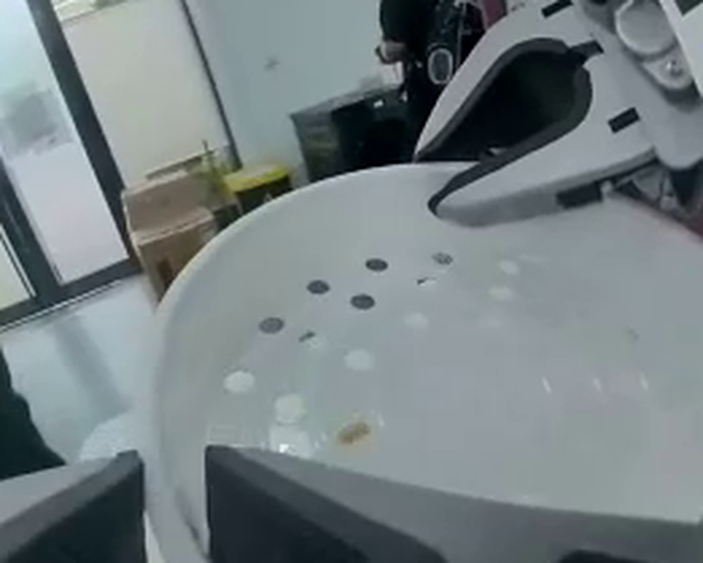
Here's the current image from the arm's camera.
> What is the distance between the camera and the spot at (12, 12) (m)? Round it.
1.67 m
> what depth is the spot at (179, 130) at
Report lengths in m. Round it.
2.59 m
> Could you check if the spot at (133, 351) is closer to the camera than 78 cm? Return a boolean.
False
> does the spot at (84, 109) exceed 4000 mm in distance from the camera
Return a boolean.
False
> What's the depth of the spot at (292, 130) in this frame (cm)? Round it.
281 cm
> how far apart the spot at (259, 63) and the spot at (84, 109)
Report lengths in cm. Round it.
126 cm
